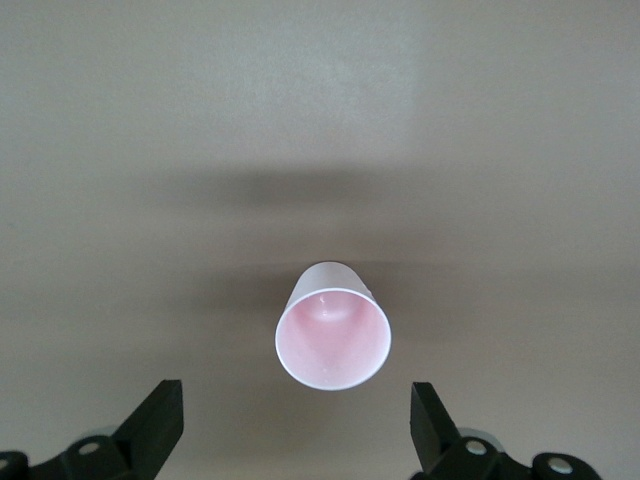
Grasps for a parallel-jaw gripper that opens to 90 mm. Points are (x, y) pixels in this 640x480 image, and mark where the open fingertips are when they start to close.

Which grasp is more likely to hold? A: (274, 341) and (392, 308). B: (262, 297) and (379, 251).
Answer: A

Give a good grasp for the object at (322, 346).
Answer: [[269, 331], [394, 316]]

